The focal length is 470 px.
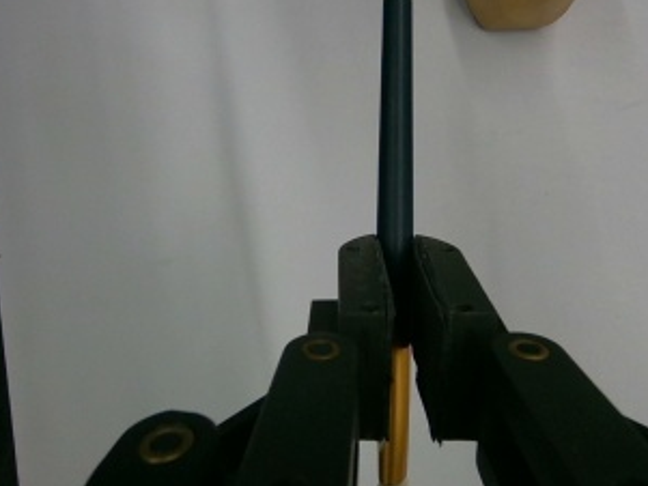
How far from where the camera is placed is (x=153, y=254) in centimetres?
22.8

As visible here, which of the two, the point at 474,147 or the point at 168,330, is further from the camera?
the point at 474,147

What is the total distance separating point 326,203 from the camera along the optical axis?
0.248m

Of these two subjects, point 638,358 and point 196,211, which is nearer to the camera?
point 196,211

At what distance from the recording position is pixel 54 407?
21.0cm

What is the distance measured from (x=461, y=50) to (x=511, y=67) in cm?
3.4

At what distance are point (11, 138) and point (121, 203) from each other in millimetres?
58

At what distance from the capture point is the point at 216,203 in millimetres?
238

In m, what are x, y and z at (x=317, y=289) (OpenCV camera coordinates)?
(-0.003, 0.024, 0.239)

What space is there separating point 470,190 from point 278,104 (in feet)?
0.385

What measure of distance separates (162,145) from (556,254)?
0.742 feet

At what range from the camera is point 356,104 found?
261 millimetres

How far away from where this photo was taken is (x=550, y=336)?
0.257m

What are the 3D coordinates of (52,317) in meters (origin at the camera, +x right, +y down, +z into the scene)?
(-0.121, 0.033, 0.216)

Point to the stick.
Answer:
(395, 119)

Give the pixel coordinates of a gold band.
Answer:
[395, 409]

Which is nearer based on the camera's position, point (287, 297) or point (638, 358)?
point (287, 297)

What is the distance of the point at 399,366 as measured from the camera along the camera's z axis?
0.092 metres

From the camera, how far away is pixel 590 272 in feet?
0.881
